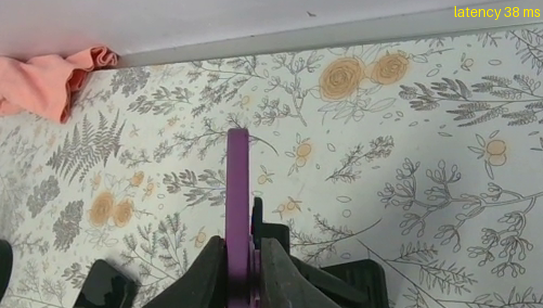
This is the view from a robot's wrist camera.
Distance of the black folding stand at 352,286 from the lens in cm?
approximately 28.8 centimeters

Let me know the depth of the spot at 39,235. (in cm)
approximately 54.9 centimeters

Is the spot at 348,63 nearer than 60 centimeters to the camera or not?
yep

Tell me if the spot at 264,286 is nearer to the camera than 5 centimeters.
nope

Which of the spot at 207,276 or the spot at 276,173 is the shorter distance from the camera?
the spot at 207,276

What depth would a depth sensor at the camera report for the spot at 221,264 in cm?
approximately 11.5 centimeters

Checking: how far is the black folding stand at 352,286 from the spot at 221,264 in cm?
approximately 19.2 centimeters

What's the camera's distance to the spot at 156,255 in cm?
approximately 42.0 centimeters

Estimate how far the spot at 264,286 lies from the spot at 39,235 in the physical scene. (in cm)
approximately 52.6 centimeters

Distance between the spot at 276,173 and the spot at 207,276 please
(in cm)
approximately 27.8 centimeters

